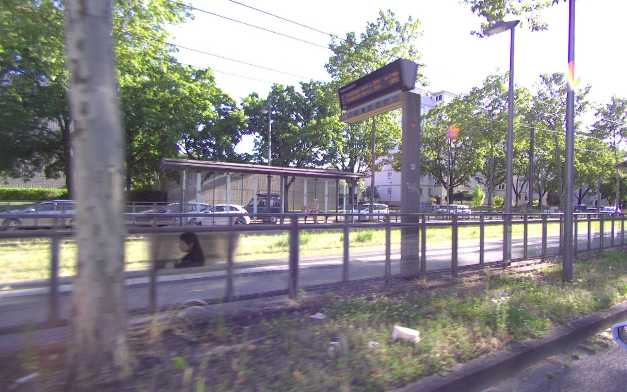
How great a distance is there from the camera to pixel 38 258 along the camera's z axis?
6.66m

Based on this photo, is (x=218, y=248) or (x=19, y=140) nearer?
(x=218, y=248)

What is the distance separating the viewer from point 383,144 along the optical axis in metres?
41.2

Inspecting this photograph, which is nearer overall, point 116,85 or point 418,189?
point 116,85

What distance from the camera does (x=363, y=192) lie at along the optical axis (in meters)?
60.0

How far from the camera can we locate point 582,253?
7.29m

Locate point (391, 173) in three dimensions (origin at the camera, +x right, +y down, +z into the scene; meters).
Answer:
(13.90, -4.40, 59.09)

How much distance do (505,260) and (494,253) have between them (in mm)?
1050

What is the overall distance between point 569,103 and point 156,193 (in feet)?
118

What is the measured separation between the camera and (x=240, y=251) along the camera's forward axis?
821cm

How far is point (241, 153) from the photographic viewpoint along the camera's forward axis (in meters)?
32.6

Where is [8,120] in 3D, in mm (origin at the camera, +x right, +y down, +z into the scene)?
(-21748, -5300, 22734)

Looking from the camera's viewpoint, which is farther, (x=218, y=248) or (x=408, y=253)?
(x=218, y=248)

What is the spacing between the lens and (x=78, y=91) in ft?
6.32

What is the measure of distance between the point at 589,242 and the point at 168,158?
31.8m

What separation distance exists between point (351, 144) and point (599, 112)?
2950 cm

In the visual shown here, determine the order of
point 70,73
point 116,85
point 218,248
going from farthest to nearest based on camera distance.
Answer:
point 218,248, point 116,85, point 70,73

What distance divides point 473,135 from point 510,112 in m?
20.9

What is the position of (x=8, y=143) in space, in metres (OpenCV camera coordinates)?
(-24.01, -4.12, 25.17)

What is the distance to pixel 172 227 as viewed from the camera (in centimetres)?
298

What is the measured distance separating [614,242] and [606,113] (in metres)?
39.0

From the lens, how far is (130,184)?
31892 mm

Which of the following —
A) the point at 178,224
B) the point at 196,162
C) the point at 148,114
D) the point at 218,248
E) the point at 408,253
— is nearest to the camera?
the point at 178,224
